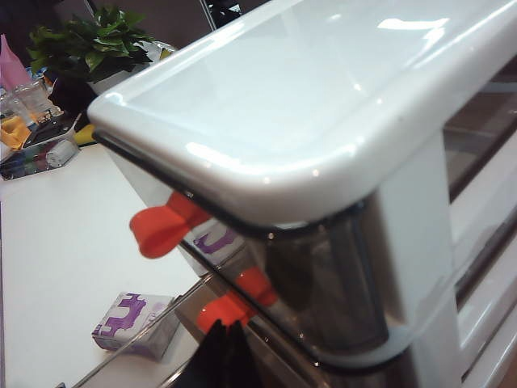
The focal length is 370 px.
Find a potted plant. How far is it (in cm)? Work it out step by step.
Position in the image: (90, 52)
Endpoints: (33, 70), (146, 34)
Size in pixels = √((146 - 33)² + (70 - 34)²) = 119 px
Actual size ≈ 27.1 cm
Distance = focal length × actual size / size in pixels = 370 × 27.1 / 119 = 84.3 cm
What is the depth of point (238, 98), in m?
0.093
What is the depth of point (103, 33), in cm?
77.2
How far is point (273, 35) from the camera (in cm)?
12.7
